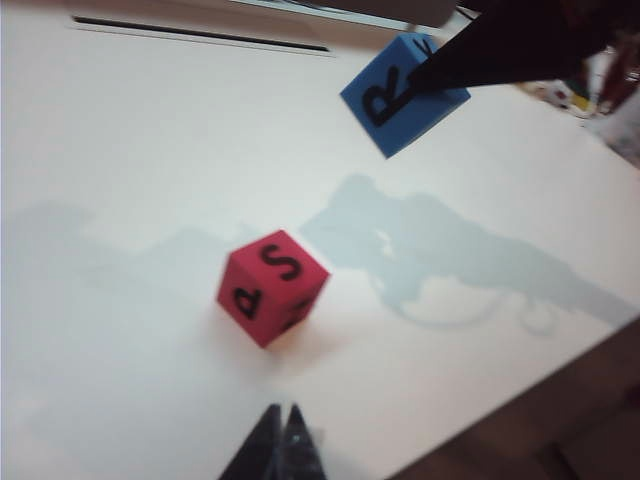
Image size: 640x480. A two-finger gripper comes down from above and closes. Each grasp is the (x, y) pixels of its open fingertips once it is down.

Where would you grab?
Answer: [[217, 263], [315, 324]]

